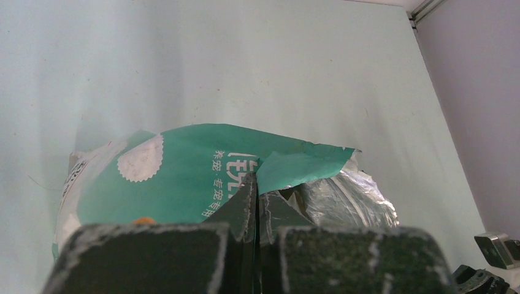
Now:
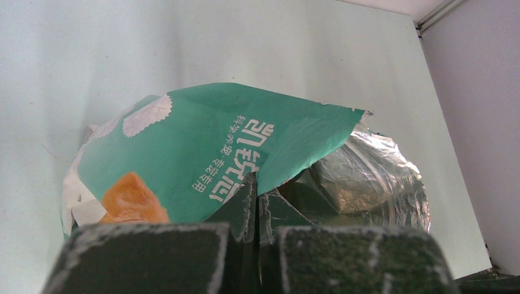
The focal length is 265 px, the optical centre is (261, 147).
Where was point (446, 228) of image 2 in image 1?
[447, 227]
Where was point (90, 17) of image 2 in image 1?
[69, 39]
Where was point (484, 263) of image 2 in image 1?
hidden
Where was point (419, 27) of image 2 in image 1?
[413, 18]
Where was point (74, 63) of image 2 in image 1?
[56, 88]
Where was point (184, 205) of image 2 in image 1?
hidden
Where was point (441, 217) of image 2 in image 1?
[441, 216]
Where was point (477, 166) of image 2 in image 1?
[478, 160]
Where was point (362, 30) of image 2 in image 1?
[352, 27]
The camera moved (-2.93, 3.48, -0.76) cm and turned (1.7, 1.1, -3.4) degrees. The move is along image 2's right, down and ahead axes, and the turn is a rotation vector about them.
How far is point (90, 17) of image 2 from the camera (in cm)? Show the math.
Same point in image 1: (69, 39)
Lens distortion: small
Without the rotation = (69, 39) rotated by (-1.7, -1.1, 3.4) degrees = (70, 35)
Disparity in x = 70 - 90 = -20 px
Pixels from centre = 70 - 261 = -191 px
Depth = (focal length · move right - pixels from centre · move ahead) / disparity = (265 · (-2.93) - (-191) · (-0.76)) / (-20) = (-776.45 - 145.16) / (-20) = -921.61 / (-20) = 46.1 cm
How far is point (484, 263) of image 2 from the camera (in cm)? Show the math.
Same point in image 1: hidden, so can't triangulate
Depth ≈ 61.7 cm
